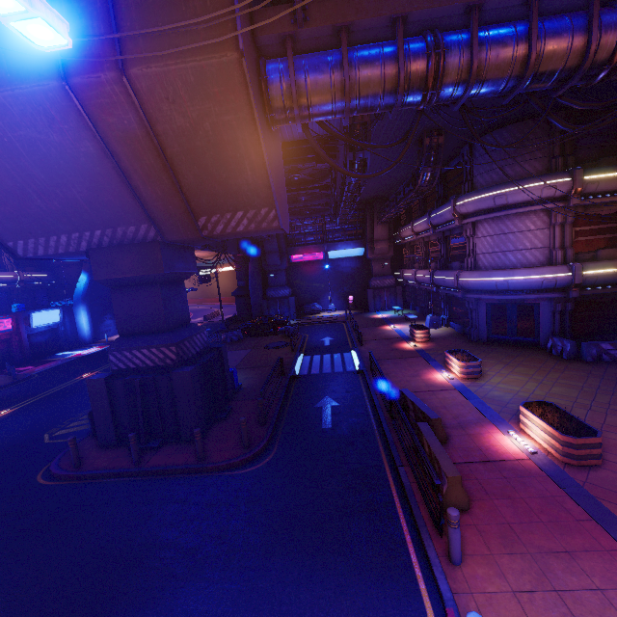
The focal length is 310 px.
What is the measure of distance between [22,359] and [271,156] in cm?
3448

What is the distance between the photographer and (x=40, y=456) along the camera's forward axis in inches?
469

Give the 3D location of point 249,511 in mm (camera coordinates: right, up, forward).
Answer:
(-1544, -5283, 8031)

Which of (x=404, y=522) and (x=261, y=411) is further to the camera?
(x=261, y=411)

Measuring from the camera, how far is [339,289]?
40594 mm

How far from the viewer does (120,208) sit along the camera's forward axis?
10.0 meters

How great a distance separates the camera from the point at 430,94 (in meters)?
9.16

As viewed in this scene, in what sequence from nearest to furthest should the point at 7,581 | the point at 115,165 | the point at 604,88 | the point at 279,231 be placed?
1. the point at 7,581
2. the point at 115,165
3. the point at 279,231
4. the point at 604,88

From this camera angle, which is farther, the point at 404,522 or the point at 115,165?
the point at 115,165

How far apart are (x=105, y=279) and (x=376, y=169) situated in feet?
63.9

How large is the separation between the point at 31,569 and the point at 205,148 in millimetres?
11039

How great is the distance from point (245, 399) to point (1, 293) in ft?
122

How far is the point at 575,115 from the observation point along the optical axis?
15562 millimetres

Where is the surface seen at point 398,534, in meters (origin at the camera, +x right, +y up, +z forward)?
(2.02, -5.06, 6.90)

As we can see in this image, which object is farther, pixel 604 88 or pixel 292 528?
pixel 604 88

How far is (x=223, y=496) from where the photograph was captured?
8703 millimetres

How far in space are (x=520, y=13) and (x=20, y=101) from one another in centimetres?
1349

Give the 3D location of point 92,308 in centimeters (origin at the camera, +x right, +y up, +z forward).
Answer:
(-2556, 6, 3644)

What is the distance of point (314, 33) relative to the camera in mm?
8555

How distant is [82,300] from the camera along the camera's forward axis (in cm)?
3500

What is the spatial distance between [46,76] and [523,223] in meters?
20.5

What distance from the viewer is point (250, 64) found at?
7570mm

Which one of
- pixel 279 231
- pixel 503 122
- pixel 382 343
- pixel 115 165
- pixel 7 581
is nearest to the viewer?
pixel 7 581
